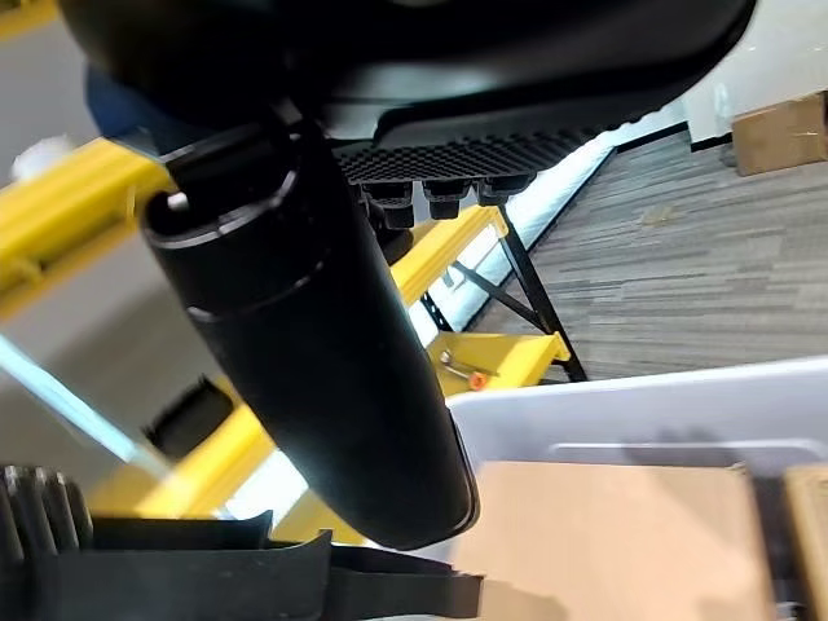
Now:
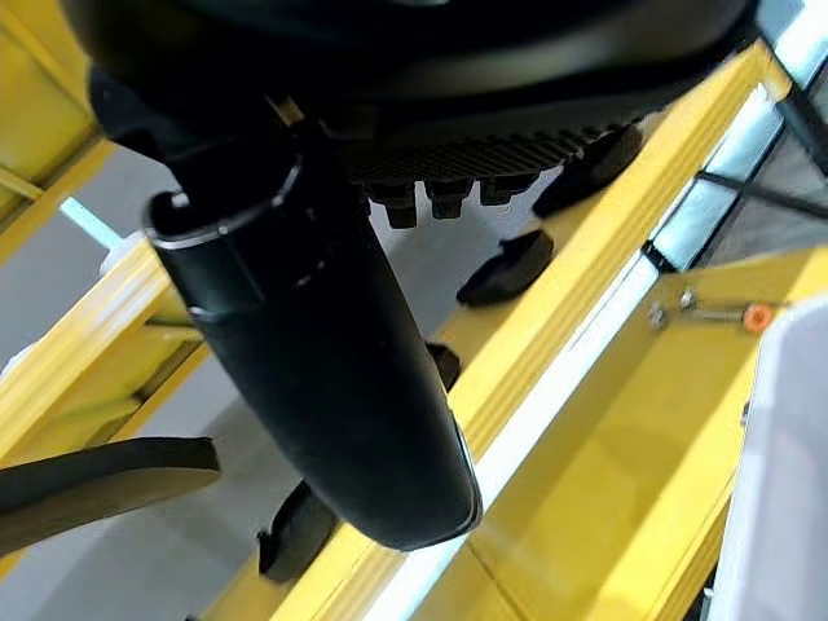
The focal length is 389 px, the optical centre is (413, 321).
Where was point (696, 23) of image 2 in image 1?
on the gripper
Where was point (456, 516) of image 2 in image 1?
on the gripper
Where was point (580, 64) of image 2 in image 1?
on the gripper
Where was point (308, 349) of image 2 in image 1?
on the gripper
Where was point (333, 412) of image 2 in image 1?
on the gripper
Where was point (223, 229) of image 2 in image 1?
on the gripper
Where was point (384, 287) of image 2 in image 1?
on the gripper
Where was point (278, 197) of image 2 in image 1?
on the gripper
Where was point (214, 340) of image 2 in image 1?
on the gripper
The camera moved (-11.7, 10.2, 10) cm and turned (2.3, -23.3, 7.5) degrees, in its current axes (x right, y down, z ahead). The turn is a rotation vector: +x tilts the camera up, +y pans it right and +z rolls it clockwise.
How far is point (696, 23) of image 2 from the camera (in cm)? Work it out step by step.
Same point in image 1: it moves with the camera, so can't triangulate
Depth by eye ≈ 5.1 cm
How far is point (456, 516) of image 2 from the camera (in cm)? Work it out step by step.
Same point in image 1: it moves with the camera, so can't triangulate
Depth by eye ≈ 8.8 cm
